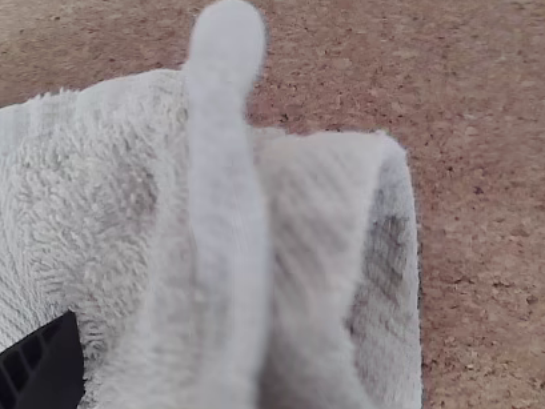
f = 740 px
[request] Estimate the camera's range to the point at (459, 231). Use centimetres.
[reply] 12.7
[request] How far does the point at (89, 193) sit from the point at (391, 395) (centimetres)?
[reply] 6.5
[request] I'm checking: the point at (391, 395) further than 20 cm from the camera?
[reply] Nope
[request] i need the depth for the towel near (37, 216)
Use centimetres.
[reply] 13.2
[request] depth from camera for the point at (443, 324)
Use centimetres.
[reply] 12.6
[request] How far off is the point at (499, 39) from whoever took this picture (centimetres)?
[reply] 13.0
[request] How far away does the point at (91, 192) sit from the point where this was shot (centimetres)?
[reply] 13.1
